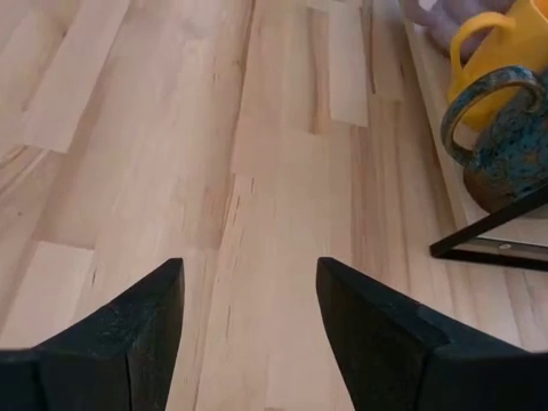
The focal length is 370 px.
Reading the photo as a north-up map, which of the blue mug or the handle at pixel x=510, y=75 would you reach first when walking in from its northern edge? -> The handle
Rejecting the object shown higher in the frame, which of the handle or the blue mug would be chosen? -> The blue mug
